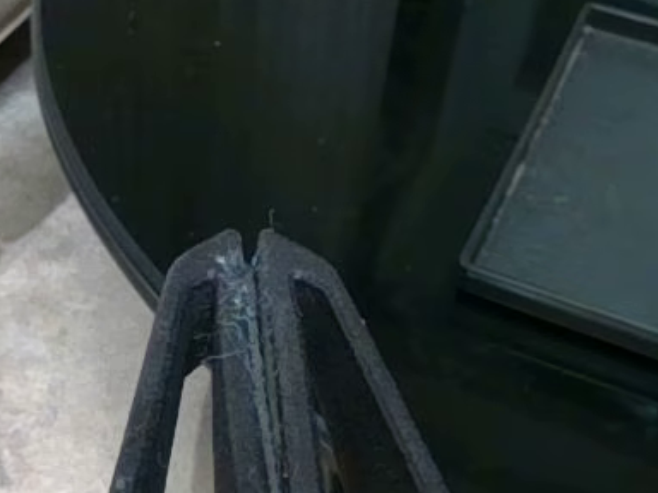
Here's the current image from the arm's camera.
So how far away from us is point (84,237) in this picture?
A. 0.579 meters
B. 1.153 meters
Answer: B
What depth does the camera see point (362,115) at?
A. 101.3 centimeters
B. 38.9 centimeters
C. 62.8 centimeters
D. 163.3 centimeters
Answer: C
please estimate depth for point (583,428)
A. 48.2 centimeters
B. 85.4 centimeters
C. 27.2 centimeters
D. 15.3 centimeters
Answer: A
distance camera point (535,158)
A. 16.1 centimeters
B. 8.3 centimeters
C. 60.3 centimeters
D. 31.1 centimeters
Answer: C
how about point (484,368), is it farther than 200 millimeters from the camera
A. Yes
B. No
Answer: A
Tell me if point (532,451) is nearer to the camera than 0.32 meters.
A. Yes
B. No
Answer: B
